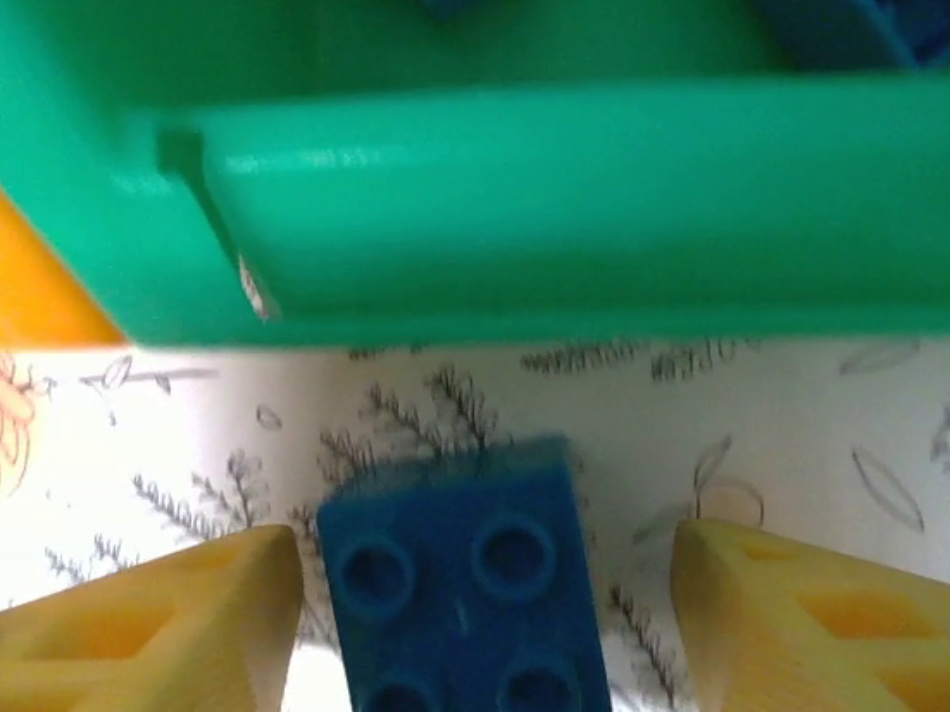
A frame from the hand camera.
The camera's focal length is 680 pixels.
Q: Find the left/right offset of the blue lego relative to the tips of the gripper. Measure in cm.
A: Centering the tool tip on the blue lego calls for a sideways translation of 0.4 centimeters left.
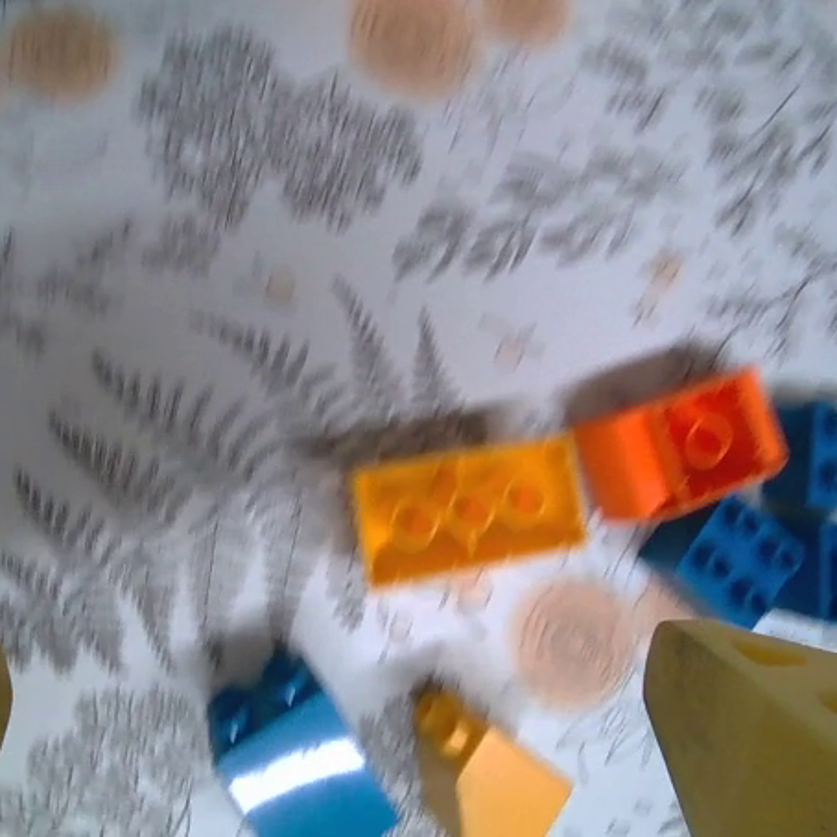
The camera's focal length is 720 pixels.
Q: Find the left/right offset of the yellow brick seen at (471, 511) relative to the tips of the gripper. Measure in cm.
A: Centering the tool tip on the yellow brick seen at (471, 511) calls for a sideways translation of 4.1 centimeters right.
